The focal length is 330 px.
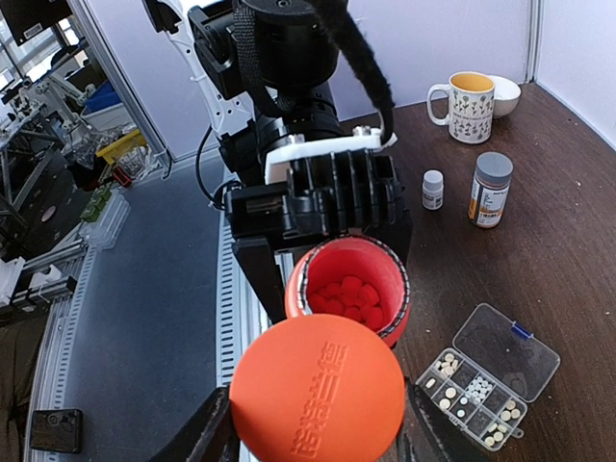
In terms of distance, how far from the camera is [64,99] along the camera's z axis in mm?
955

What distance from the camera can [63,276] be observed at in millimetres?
620

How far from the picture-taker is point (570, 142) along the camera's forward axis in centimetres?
51.3

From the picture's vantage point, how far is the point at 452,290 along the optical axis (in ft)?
1.325

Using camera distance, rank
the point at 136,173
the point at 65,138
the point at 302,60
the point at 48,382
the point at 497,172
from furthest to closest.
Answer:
the point at 65,138 > the point at 136,173 > the point at 48,382 > the point at 497,172 > the point at 302,60

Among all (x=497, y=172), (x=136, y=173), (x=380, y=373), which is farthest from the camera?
(x=136, y=173)

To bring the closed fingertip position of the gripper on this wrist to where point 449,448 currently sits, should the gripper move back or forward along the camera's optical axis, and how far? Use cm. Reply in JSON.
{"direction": "back", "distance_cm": 3.5}

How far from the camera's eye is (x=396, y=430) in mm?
81

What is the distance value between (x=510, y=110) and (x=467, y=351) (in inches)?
20.13

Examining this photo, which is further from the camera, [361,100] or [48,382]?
[361,100]

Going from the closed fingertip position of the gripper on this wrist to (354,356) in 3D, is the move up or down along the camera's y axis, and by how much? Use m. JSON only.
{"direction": "up", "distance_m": 0.018}

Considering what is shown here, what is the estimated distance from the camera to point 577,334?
309 mm

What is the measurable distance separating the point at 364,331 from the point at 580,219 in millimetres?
529

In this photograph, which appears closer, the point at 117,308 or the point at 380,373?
the point at 380,373

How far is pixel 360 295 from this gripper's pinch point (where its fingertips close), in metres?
0.057

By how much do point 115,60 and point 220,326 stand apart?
601 mm

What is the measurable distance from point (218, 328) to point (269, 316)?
0.318 meters

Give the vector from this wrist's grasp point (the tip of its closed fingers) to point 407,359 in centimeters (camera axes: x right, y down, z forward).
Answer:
(11.3, 10.3, 27.0)

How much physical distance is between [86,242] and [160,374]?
1.272ft

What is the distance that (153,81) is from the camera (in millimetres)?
620

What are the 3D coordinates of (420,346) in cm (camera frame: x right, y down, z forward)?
(13.1, 14.5, 36.8)

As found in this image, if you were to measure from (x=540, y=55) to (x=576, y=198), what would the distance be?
48.5cm

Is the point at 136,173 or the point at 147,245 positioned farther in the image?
the point at 136,173

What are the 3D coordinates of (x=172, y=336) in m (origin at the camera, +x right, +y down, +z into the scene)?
(-0.217, 0.167, 0.457)

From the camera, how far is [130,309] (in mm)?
509

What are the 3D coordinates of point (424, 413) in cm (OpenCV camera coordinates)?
(2.9, 4.8, 7.2)

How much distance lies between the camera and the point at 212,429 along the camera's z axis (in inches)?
2.70
